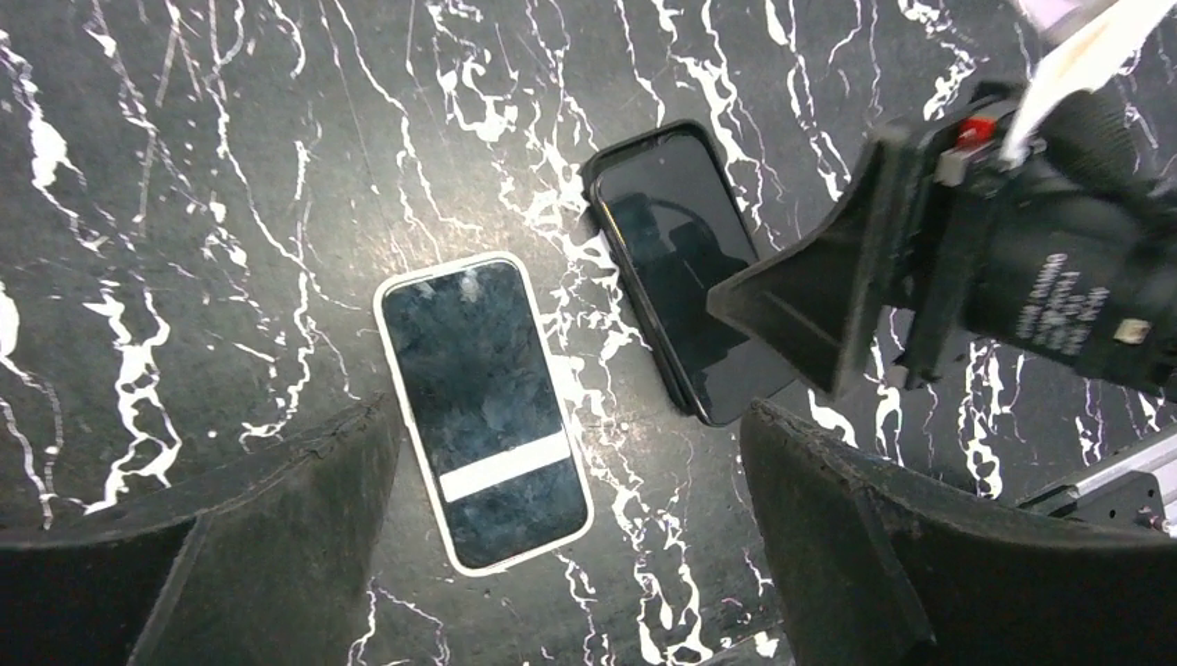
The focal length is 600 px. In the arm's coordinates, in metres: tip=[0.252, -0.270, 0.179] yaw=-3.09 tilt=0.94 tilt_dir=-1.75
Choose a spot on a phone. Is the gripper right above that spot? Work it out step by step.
Phone: pixel (482, 410)
Spot straight below the gripper: (482, 382)
Error right in the picture ≈ 0.000 m
Error up in the picture ≈ -0.013 m
Picture right, in the arm's axes = (cos(yaw), sin(yaw)) = (cos(-3.09), sin(-3.09)) = (-0.999, -0.052)
Picture up, in the arm's axes = (-sin(yaw), cos(yaw)) = (0.052, -0.999)
Move = error right · picture right + error up · picture up = 0.000 · (-0.999, -0.052) + (-0.013) · (0.052, -0.999) = (-0.001, 0.013) m
Target = tip + move = (0.252, -0.270) + (-0.001, 0.013) = (0.251, -0.257) m
Distance to move = √((-0.001)² + 0.013²) = 0.013 m
Lined up (within 0.02 m)? 0.013 < 0.02, so yes
